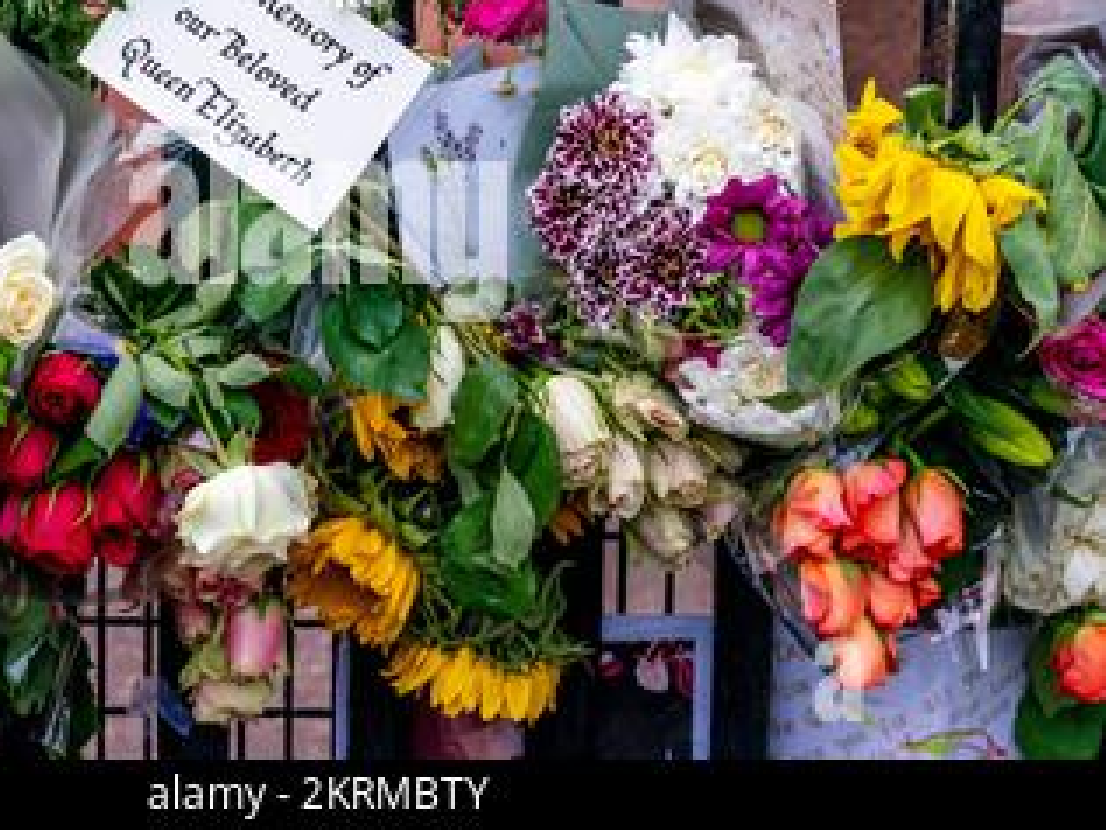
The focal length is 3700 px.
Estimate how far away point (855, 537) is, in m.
1.92
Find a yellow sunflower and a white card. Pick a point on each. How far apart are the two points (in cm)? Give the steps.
Yellow sunflower: pixel (925, 204), depth ≈ 184.6 cm
White card: pixel (257, 68), depth ≈ 196.4 cm
Gap in the image plane ≈ 34.4 cm
Depth gap = 196.4 - 184.6 = 11.8 cm
Total distance = √(gap in the image plane² + depth gap²) = √(34.4² + 11.8²) = 36.4 cm
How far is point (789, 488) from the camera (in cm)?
196.5
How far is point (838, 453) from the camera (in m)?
1.96
